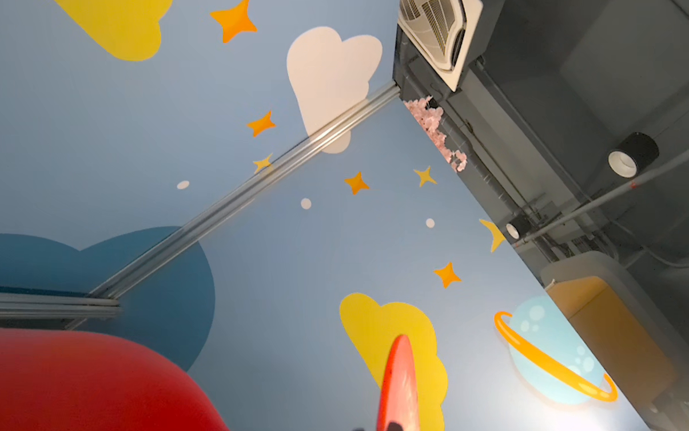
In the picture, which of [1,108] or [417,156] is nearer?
[1,108]

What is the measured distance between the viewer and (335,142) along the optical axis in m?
0.98

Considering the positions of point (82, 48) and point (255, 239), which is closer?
point (82, 48)

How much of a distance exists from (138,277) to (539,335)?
3.078ft

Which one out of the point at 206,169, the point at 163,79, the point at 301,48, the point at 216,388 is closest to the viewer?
the point at 163,79

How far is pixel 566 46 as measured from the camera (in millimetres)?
2744

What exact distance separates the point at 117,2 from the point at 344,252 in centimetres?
61.9

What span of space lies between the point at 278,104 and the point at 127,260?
481 mm

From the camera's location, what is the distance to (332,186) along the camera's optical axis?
95.7cm

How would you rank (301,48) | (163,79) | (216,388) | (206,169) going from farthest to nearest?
(216,388), (206,169), (301,48), (163,79)

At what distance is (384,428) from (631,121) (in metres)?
3.35

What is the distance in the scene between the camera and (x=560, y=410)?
0.81 m

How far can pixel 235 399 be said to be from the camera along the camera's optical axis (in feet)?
2.89

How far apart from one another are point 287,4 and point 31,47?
12.02 inches

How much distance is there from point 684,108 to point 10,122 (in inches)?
121.93

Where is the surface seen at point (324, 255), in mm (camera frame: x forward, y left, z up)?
(925, 45, -93)

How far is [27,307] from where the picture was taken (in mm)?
730

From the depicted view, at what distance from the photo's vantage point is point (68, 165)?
1.924 feet

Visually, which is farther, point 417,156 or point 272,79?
point 417,156

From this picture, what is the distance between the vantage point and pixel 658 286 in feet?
8.38

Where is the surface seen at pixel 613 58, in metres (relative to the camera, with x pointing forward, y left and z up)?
(2.473, -1.812, 0.980)

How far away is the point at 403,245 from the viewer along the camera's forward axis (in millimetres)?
913

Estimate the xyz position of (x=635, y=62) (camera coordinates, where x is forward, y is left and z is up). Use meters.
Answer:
(2.359, -1.876, 0.916)
